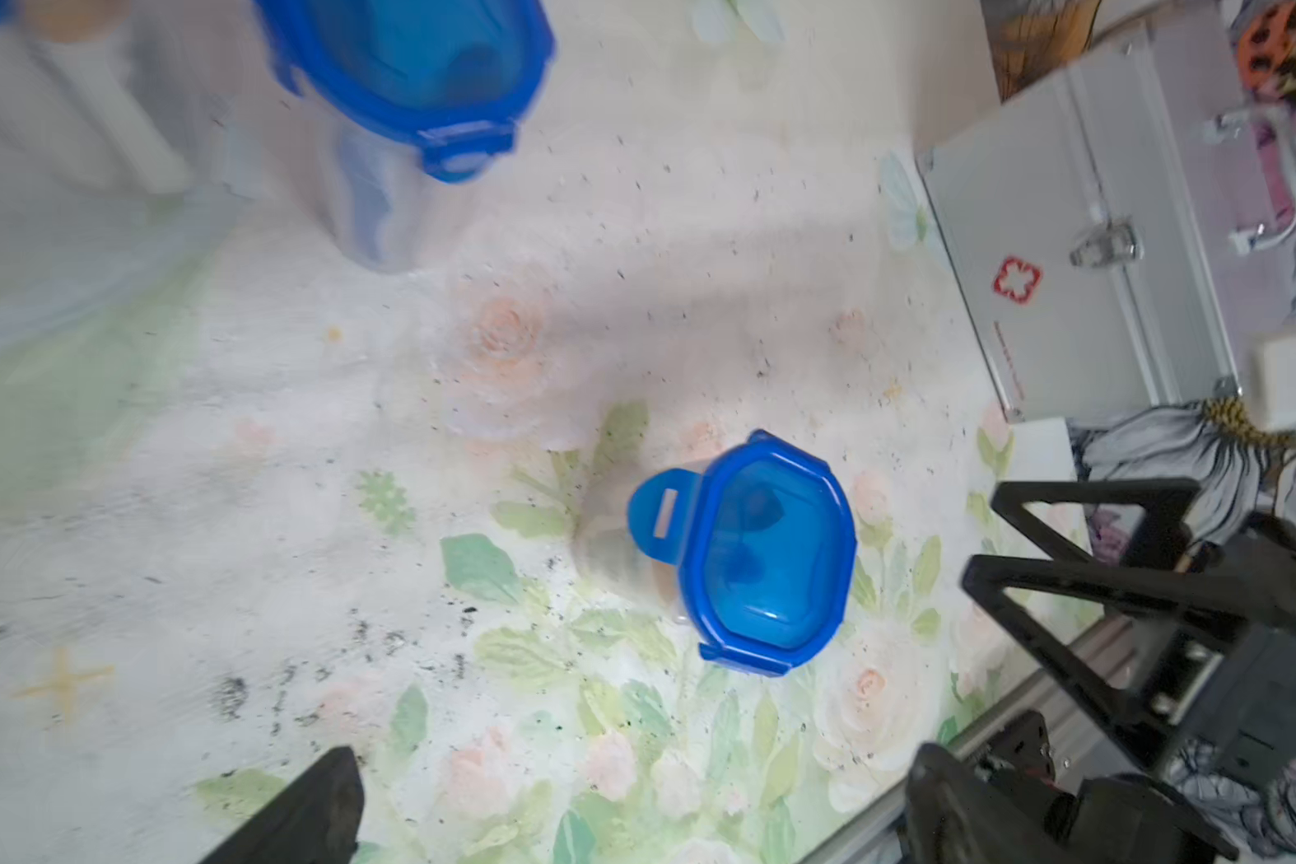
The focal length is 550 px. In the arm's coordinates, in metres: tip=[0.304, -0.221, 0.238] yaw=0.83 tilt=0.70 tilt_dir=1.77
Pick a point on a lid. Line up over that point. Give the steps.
Lid: pixel (753, 525)
Spot straight below the gripper: (453, 597)
Gap right in the picture ≈ 0.095 m
Gap up in the picture ≈ 0.038 m
Picture right, in the arm's axes = (cos(yaw), sin(yaw)) = (cos(0.83), sin(0.83)) = (0.675, 0.738)
Picture up, in the arm's axes = (-sin(yaw), cos(yaw)) = (-0.738, 0.675)
Move = gap right × picture right + gap up × picture up = 0.095 × (0.675, 0.738) + 0.038 × (-0.738, 0.675) = (0.036, 0.096) m
New position = tip + move = (0.304, -0.221) + (0.036, 0.096) = (0.340, -0.125) m
Distance to move = √(0.036² + 0.096²) = 0.103 m
Already lined up (within 0.02 m)? 0.103 ≥ 0.02, so no
